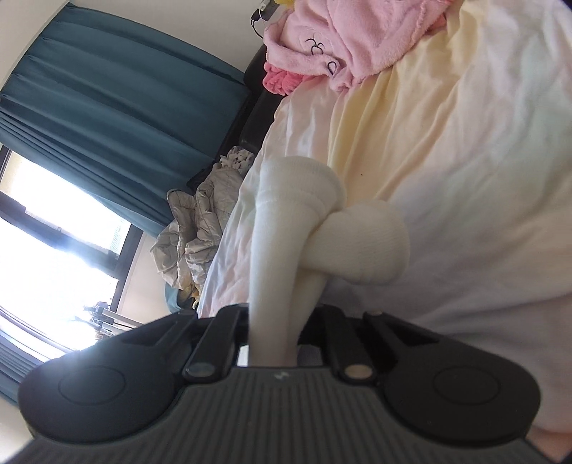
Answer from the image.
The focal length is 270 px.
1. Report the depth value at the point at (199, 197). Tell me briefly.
Roughly 1.143 m.
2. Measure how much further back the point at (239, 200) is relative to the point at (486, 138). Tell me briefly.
0.430 m, approximately.
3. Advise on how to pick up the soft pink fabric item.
Pinch a fold and lift gently.
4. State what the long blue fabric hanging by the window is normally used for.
It is a curtain, used to block light and give privacy.
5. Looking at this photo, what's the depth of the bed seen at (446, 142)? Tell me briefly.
The camera is 0.193 m from the bed seen at (446, 142).
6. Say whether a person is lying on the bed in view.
No, nobody can be seen lying on the bed.
